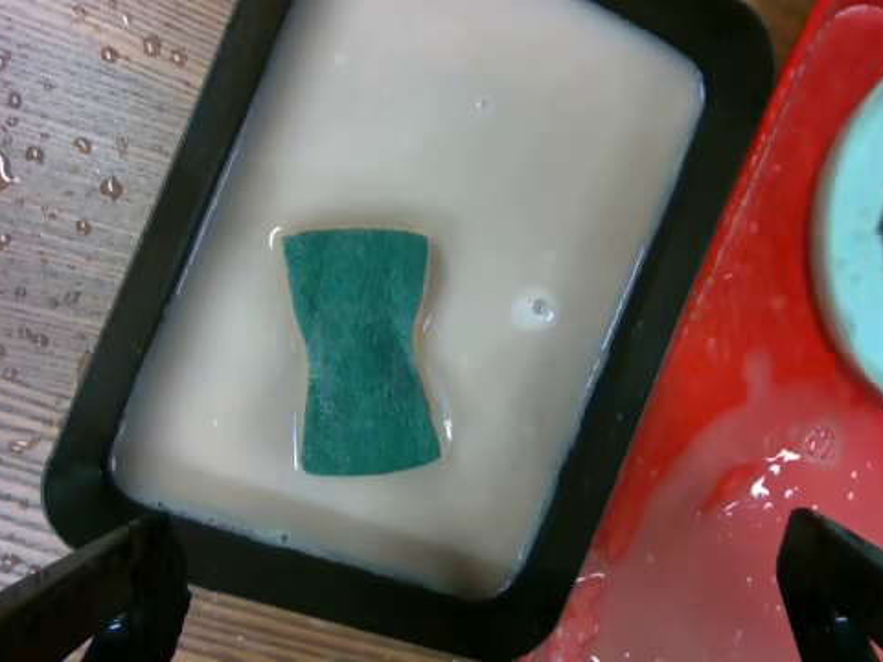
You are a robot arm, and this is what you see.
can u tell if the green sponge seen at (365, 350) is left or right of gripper left
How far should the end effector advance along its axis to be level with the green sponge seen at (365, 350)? roughly 13.3 cm
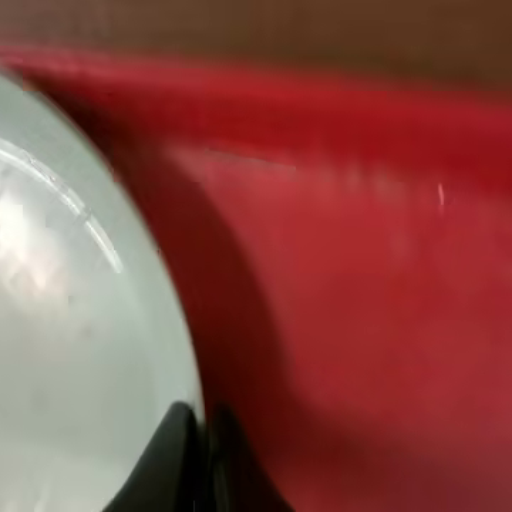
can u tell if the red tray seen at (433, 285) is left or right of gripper right
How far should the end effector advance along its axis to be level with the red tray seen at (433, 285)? roughly 1.4 cm
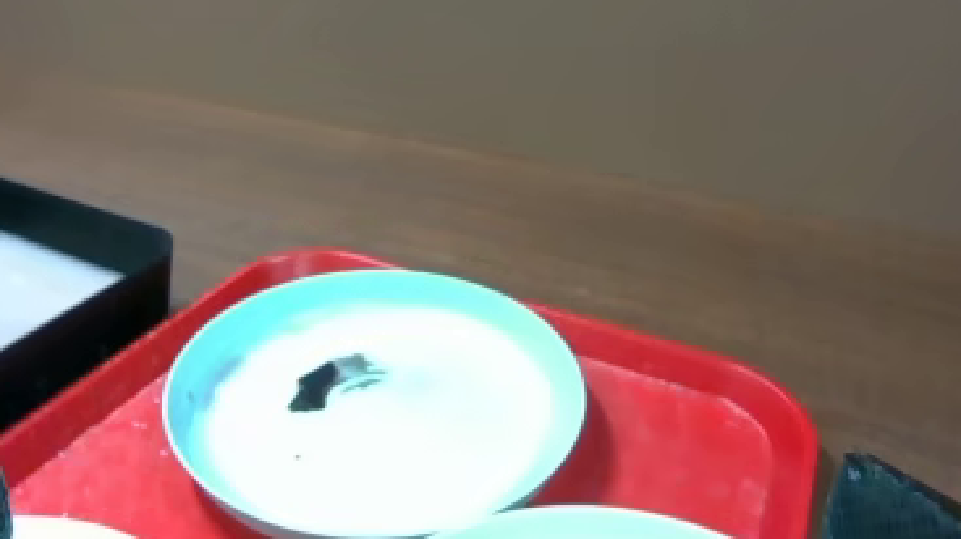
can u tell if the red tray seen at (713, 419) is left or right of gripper right
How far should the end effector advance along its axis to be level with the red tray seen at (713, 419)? roughly 23.6 cm
